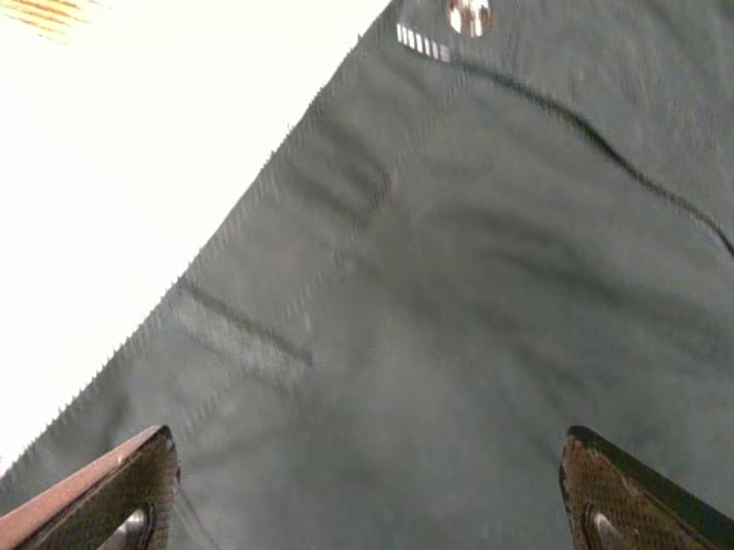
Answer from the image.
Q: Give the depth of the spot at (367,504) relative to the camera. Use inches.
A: 7.2 in
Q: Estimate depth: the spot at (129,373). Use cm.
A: 16.5 cm
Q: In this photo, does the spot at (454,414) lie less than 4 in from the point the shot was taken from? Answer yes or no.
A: no
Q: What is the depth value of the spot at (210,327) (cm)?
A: 17.0 cm
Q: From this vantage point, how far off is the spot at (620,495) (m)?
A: 0.074 m
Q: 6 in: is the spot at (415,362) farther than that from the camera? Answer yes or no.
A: yes
